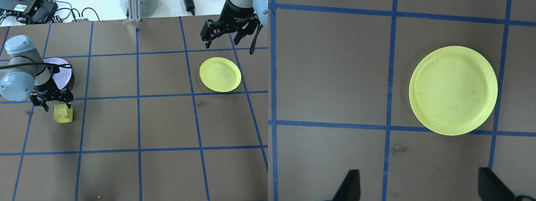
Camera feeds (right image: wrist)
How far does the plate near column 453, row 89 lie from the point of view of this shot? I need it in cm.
I'd say 41.6 cm.
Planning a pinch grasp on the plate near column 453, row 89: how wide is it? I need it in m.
Somewhere near 0.188 m.
